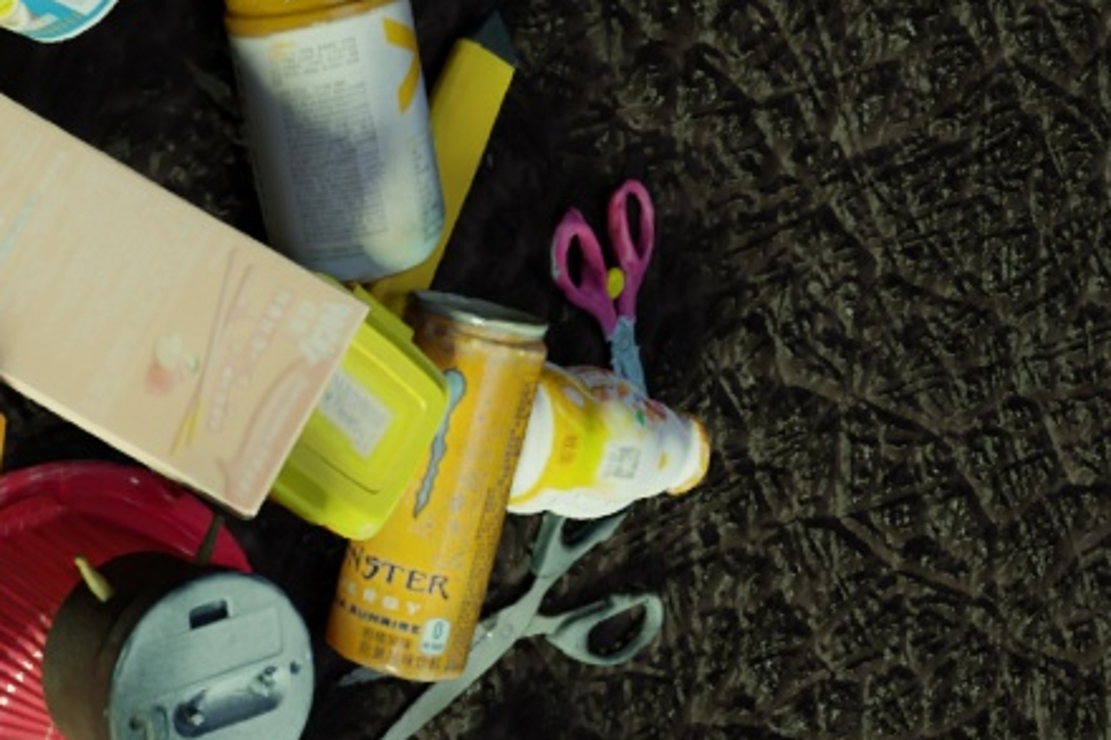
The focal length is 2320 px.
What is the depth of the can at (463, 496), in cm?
90.7
